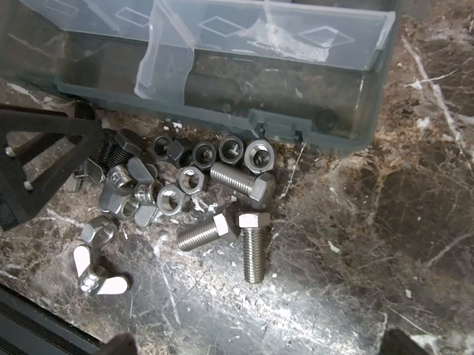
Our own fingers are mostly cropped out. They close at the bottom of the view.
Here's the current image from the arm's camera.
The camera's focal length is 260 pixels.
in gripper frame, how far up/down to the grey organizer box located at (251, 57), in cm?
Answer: 9 centimeters up
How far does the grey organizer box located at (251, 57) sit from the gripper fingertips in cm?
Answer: 20 centimeters
